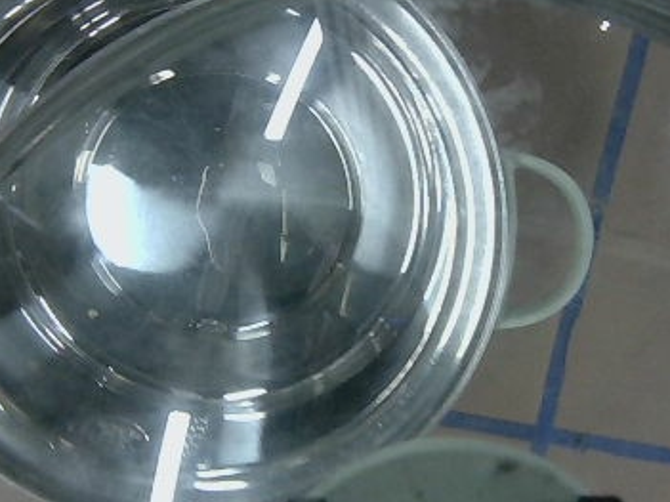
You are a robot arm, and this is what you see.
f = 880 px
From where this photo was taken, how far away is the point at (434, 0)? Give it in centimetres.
19.2 centimetres
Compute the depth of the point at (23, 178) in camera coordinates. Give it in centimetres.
19.4 centimetres
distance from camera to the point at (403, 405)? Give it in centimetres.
32.6 centimetres
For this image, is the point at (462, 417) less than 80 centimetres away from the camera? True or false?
True
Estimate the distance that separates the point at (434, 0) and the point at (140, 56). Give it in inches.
2.5 inches
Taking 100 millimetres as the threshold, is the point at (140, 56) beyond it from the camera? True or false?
True
